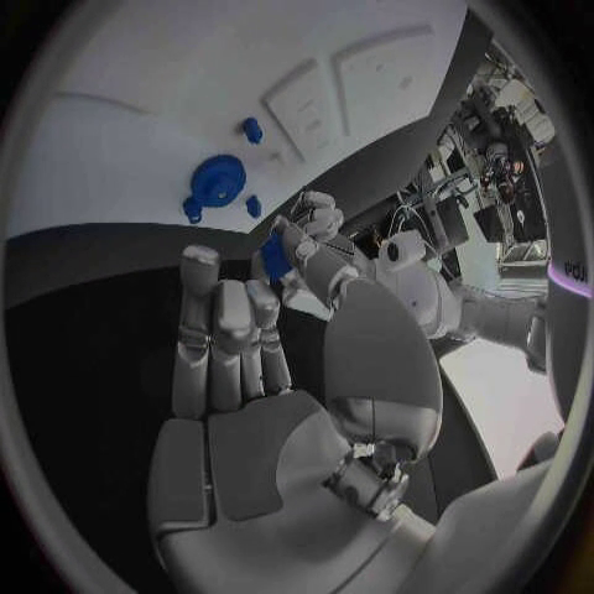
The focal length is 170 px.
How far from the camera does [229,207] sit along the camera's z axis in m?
0.221

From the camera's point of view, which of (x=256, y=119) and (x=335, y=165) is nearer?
(x=256, y=119)

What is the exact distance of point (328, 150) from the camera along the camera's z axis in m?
0.195

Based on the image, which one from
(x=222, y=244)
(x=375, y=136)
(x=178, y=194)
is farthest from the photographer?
(x=222, y=244)

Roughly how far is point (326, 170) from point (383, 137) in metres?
0.108

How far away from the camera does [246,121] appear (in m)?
0.113

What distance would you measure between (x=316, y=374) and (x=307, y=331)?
33.1cm

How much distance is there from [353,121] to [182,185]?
0.673 ft

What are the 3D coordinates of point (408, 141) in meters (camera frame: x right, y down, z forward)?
(0.226, -0.242, 0.225)

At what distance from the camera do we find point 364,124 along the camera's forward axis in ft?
0.533

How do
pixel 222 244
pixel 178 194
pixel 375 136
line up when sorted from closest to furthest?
1. pixel 178 194
2. pixel 375 136
3. pixel 222 244

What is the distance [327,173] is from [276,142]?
0.141m

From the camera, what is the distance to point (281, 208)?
0.314 m

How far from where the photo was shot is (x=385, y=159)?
0.274 metres

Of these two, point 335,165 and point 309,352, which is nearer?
point 335,165

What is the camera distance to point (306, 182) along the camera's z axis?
0.258 metres

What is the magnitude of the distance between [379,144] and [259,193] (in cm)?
21.5

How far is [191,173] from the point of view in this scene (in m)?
0.132

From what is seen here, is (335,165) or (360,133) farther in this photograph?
(335,165)

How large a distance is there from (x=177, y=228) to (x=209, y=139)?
0.128 metres

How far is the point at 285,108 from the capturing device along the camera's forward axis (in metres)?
0.109

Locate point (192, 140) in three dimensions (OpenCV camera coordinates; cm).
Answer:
(-8.5, -10.5, 10.2)

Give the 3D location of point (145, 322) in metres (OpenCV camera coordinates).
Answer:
(-0.479, 0.068, 0.412)
